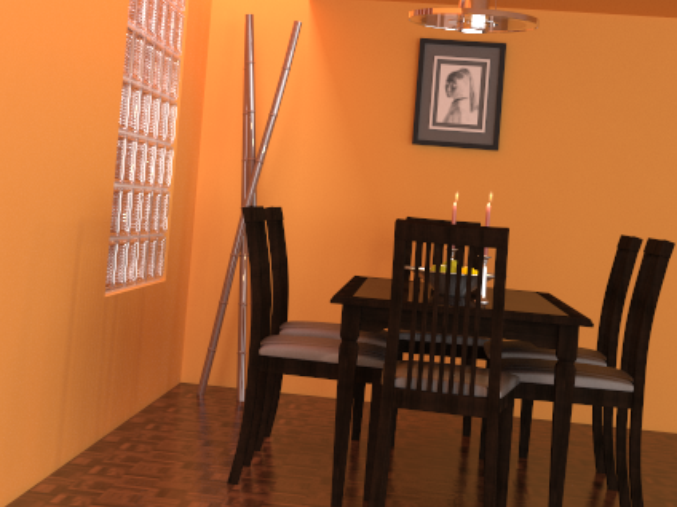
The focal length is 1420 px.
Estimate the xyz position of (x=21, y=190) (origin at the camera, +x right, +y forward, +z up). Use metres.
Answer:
(-0.78, 3.42, 0.15)

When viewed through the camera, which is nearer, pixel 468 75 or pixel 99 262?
pixel 99 262

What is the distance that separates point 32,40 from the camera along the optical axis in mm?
3398

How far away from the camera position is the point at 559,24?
19.8 ft

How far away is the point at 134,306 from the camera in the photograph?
4.99m

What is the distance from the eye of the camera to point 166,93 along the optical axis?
17.4ft

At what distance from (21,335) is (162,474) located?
0.79 metres

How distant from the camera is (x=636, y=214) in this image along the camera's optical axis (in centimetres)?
603

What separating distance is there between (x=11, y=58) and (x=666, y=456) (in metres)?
3.15

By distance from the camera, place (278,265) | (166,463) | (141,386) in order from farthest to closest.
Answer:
(141,386), (278,265), (166,463)

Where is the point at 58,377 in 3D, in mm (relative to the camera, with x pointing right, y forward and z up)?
(-789, 3969, -350)

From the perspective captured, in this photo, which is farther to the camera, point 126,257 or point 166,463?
point 126,257

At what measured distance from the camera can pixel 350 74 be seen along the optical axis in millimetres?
6084

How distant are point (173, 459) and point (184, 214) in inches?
66.9

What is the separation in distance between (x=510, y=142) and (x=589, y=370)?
2.12 metres

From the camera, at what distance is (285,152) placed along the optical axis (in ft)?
20.0

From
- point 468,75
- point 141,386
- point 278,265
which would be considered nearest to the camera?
point 278,265

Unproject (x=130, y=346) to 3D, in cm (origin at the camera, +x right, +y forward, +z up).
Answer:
(-73, 497, -33)

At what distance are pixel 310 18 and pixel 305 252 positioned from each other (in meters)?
1.01

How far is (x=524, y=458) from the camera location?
5.05 metres

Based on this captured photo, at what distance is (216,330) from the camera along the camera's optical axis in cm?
582

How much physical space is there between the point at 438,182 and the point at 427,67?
0.49 meters

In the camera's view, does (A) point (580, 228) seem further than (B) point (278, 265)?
Yes
